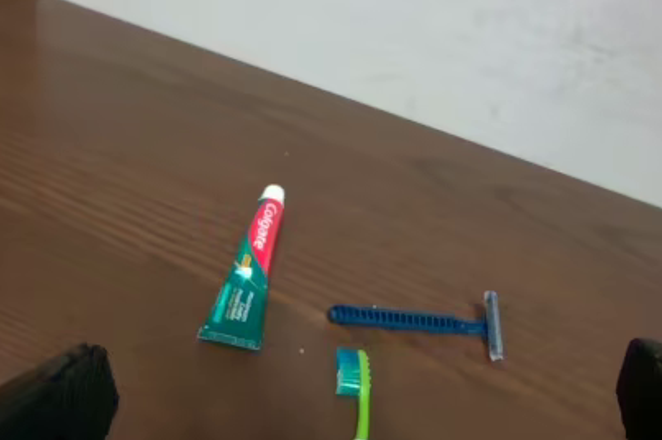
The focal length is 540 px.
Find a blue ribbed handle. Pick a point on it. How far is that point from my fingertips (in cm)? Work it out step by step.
Where the fingertips would meet: at (348, 369), depth: about 9.5 cm
Blue ribbed handle: at (344, 316), depth: about 33.1 cm
Ahead = object depth - fingertip depth = 33.1 - 9.5 = 23.6 cm
Right of the fingertips: about -0.5 cm
Down from the fingertips: about 5.0 cm
Straight-line distance = sqrt(ahead^2 + right^2 + down^2) = sqrt(23.6^2 + (-0.5)^2 + 5.0^2) = 24.1 cm
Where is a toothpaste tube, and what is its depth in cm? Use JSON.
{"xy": [230, 327], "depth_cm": 29.6}
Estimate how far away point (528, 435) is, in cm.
29.7
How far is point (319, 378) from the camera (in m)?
0.293
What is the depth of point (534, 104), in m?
0.583
